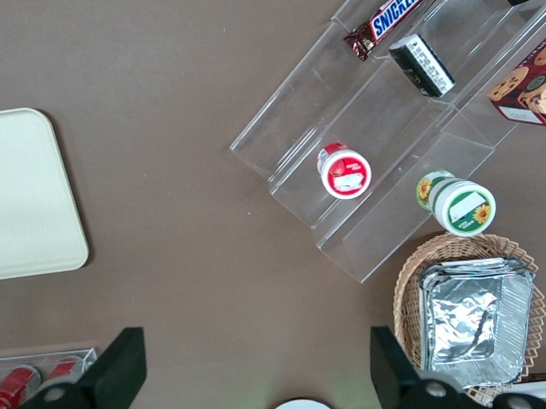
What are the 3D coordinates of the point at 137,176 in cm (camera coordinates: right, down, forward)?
(-20.6, -4.3, 61.0)

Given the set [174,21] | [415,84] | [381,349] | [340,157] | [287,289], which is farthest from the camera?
[287,289]

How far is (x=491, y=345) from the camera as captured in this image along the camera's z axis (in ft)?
2.026

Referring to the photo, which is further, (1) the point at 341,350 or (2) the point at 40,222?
(1) the point at 341,350

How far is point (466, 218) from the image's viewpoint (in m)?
0.378

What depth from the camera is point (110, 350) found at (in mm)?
124

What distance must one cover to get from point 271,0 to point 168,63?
0.166 m

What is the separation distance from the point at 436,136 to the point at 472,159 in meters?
0.057

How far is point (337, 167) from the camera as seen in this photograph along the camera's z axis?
1.275 ft

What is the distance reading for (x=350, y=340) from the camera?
70.1 cm

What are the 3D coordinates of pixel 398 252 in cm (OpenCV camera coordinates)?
(20.8, 8.0, 65.3)

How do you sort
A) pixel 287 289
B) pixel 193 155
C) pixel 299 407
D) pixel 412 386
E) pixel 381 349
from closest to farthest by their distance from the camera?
1. pixel 412 386
2. pixel 381 349
3. pixel 193 155
4. pixel 287 289
5. pixel 299 407

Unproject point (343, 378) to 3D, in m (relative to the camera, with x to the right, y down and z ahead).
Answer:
(0.128, 0.317, 0.728)

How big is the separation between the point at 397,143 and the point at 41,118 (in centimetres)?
52.1

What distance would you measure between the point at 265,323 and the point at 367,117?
0.384 m

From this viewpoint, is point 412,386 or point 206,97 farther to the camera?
point 206,97

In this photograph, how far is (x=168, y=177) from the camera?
2.000 feet

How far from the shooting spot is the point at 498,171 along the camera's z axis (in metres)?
0.607

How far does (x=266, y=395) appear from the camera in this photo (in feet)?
2.406

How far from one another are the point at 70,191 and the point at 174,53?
264 millimetres

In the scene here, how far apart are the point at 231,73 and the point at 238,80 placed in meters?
0.014

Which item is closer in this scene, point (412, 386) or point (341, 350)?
point (412, 386)

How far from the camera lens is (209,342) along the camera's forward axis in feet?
2.291
